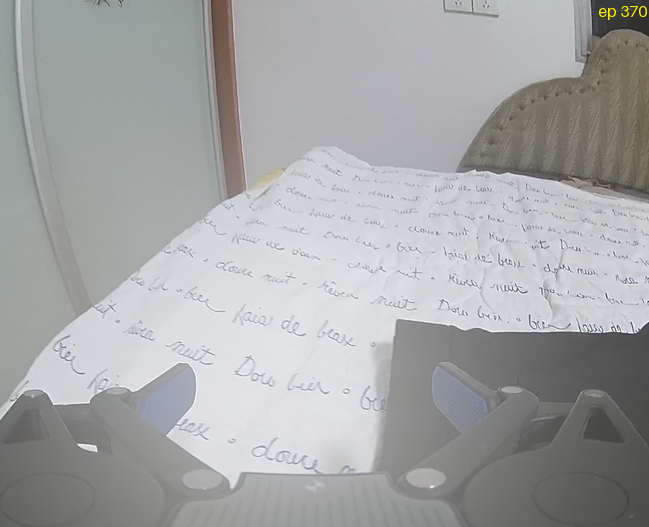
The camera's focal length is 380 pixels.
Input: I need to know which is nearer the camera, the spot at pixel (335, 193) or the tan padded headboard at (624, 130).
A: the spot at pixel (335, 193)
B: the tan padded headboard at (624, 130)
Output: A: the spot at pixel (335, 193)
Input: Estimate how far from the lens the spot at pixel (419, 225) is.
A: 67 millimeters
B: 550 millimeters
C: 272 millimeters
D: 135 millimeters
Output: B: 550 millimeters
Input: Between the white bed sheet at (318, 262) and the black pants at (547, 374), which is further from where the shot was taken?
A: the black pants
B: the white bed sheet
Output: B: the white bed sheet
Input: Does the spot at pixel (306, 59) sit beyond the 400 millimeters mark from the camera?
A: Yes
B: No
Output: A: Yes
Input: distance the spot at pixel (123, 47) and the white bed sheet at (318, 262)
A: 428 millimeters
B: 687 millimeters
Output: B: 687 millimeters
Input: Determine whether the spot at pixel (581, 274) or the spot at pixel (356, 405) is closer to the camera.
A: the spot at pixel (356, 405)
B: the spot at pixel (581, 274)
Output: A: the spot at pixel (356, 405)
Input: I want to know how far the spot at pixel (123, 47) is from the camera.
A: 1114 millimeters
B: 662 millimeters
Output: B: 662 millimeters
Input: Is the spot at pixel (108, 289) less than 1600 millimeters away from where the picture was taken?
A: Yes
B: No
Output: A: Yes
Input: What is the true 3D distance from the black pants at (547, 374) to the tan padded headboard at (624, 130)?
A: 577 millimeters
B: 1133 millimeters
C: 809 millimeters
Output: B: 1133 millimeters
